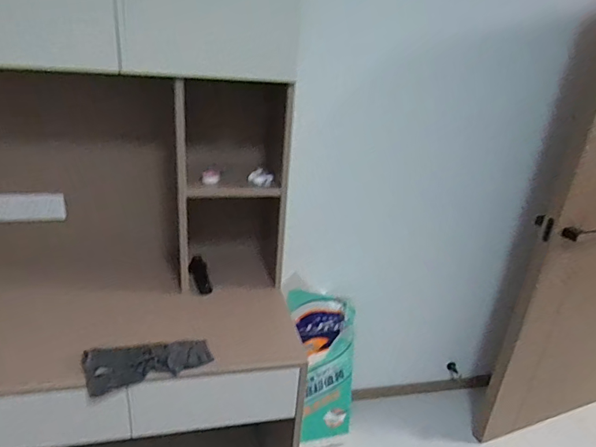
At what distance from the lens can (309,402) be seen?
63.11 inches

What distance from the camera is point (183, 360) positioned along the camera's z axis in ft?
3.152

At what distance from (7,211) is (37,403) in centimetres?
56.6

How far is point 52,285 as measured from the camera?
52.22 inches

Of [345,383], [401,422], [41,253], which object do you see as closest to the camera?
[41,253]

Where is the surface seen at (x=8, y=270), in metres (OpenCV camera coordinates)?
(-0.848, 0.138, 1.273)

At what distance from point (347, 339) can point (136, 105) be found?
1021 millimetres

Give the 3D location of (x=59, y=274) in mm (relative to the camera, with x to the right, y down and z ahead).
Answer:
(-731, 157, 1334)

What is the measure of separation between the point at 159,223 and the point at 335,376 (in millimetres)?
822

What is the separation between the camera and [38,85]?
123.8cm

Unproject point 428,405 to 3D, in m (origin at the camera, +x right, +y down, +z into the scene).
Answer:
(0.535, 0.750, 1.822)

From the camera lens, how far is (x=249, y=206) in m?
1.323

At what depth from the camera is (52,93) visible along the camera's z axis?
1.257 meters

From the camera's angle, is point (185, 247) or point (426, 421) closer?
point (185, 247)

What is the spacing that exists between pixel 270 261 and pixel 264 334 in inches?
9.43

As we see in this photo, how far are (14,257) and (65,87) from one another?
518 millimetres

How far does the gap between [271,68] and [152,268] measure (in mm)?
721

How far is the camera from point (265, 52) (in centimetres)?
117.6

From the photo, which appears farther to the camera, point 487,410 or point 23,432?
point 487,410

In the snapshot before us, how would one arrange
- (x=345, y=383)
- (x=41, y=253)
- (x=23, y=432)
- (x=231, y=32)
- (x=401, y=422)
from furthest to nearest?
1. (x=401, y=422)
2. (x=345, y=383)
3. (x=41, y=253)
4. (x=231, y=32)
5. (x=23, y=432)

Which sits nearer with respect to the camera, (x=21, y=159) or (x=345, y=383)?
(x=21, y=159)

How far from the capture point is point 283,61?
1162 mm

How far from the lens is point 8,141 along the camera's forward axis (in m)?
1.241
